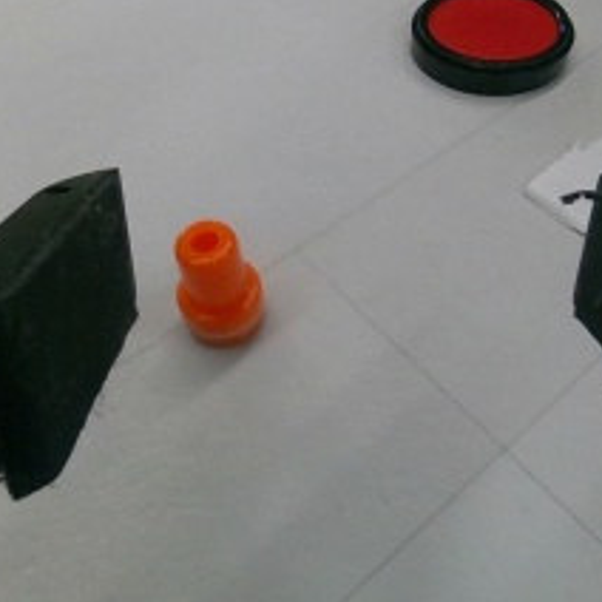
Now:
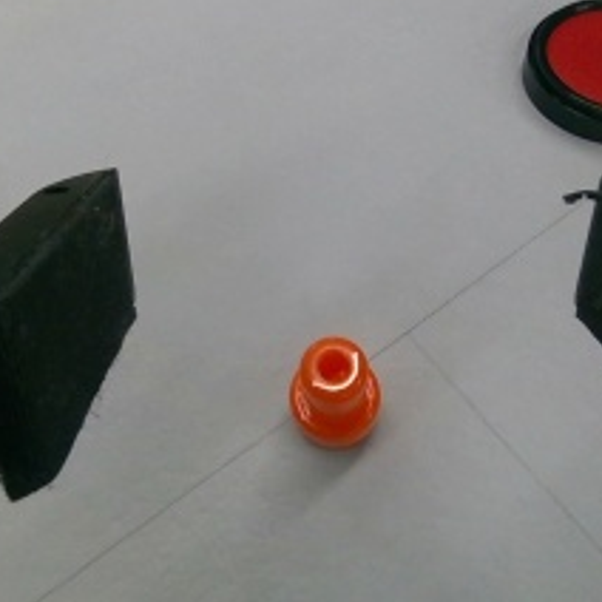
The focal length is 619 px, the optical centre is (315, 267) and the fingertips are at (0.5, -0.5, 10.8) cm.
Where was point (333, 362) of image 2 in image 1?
[205, 239]
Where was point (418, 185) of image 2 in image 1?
[314, 134]
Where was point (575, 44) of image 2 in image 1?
[452, 17]
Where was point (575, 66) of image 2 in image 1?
[453, 34]
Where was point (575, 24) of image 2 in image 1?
[451, 2]
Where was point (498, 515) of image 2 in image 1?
[376, 394]
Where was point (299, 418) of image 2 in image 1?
[184, 313]
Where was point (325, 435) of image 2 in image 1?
[206, 325]
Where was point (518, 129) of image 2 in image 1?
[404, 87]
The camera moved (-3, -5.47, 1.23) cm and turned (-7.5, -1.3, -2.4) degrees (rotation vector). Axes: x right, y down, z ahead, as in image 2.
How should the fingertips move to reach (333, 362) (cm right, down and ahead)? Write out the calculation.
In image 1: (205, 239)
Lens distortion: small
Corrected for the turn = (205, 239) rotated by (7.5, 1.3, 2.4) degrees = (221, 153)
Parallax in y = 153 - 362 = -209 px
Pixels from centre = 153 - 267 = -114 px
Depth = (focal length · move down - pixels from centre · move ahead) / parallax = (619 · (-5.47) - (-114) · 1.23) / (-209) = (-3385.93 - (-140.22)) / (-209) = -3245.71 / (-209) = 15.5 cm
Right of the camera = (x - centre x) · depth / focal length = (333 - 315) · 15.5 / 619 = 0.5 cm
Down from the camera = (y - centre y) · depth / focal length = (362 - 267) · 15.5 / 619 = 2.4 cm
From the fingertips = (right, down, depth) - fingertips = (0.5, 2.4, 15.5) - (0.5, -0.5, 10.8) = (0.0, 2.9, 4.7) cm
If I closed now, would that point be between the fingertips? no
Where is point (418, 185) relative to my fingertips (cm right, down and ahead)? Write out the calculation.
In image 1: (314, 134)
Lens distortion: small
Corrected for the turn = (314, 134) rotated by (7.5, 1.3, 2.4) degrees = (336, 47)
Parallax in y = 47 - 185 = -138 px
Pixels from centre = 47 - 267 = -220 px
Depth = (focal length · move down - pixels from centre · move ahead) / parallax = (619 · (-5.47) - (-220) · 1.23) / (-138) = (-3385.93 - (-270.6)) / (-138) = -3115.33 / (-138) = 22.6 cm
Right of the camera = (x - centre x) · depth / focal length = (418 - 315) · 22.6 / 619 = 3.8 cm
Down from the camera = (y - centre y) · depth / focal length = (185 - 267) · 22.6 / 619 = -3.0 cm
From the fingertips = (right, down, depth) - fingertips = (3.8, -3.0, 22.6) - (0.5, -0.5, 10.8) = (3.3, -2.5, 11.8) cm
If I closed now, would that point be between the fingertips? no
